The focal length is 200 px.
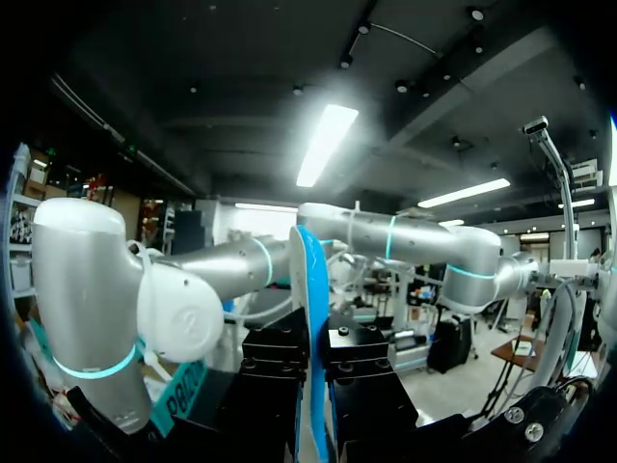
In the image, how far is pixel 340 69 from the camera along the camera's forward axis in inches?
62.97

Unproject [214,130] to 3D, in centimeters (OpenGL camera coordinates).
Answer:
(-164.6, 175.4, -272.1)

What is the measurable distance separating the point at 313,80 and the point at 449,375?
11.555 feet

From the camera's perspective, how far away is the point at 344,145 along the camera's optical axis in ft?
9.834

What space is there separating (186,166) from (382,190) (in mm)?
4369

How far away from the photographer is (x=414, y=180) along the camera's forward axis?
373.5cm

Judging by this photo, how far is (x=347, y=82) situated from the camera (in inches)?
69.75

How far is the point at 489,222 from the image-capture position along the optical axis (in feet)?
14.575

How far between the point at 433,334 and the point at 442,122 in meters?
2.660

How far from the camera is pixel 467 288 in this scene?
321 millimetres

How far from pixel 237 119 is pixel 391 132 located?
206.4 centimetres

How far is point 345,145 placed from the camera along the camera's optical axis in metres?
2.995

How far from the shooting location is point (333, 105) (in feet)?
4.704

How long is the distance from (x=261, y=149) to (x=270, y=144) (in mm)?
263

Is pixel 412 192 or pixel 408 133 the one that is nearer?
pixel 408 133

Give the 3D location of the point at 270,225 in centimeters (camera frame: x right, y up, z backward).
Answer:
(-111.0, 30.9, -502.5)

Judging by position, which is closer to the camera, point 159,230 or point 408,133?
point 408,133

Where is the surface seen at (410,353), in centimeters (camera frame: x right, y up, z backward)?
(93.9, -114.1, -161.5)

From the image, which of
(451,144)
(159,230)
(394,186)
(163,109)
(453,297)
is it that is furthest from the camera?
(394,186)

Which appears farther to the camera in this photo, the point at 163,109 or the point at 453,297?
the point at 163,109

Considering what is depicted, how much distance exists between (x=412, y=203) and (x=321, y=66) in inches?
165.99

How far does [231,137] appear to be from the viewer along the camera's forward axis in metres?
2.938

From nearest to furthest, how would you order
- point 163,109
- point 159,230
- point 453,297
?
point 453,297 < point 163,109 < point 159,230
